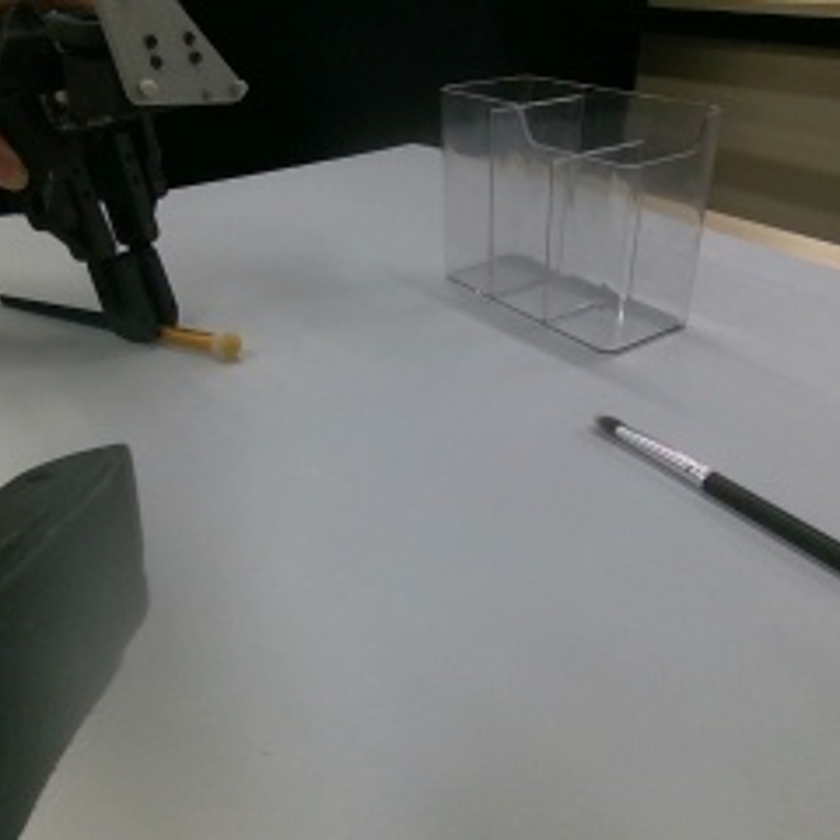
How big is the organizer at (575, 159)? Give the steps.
True size ≈ 12.9 cm
Opposite edges: (447, 194), (699, 235)
Apparent size = √((699 − 447)² + (235 − 194)²) = 255 px
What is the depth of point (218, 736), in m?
0.183
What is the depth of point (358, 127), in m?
1.072
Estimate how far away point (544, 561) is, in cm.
23.3
